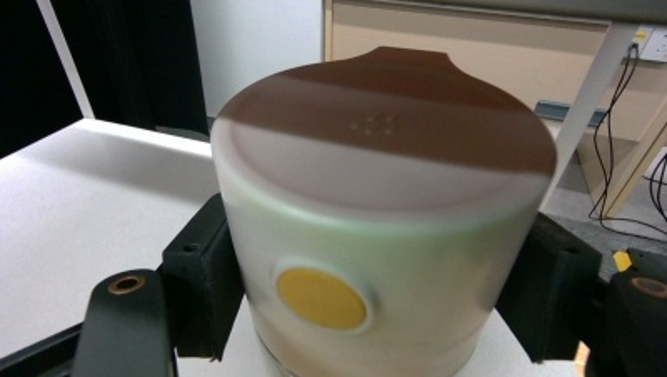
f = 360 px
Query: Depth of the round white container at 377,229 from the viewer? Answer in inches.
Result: Depth: 2.0 in.
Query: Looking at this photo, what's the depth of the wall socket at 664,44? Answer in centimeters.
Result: Close to 104.0 cm.
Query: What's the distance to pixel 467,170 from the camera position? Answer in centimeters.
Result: Around 6.0 cm.
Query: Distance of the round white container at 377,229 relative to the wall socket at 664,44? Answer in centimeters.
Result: They're about 142.6 cm apart.
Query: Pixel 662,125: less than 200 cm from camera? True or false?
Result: True
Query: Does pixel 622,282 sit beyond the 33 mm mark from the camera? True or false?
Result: True
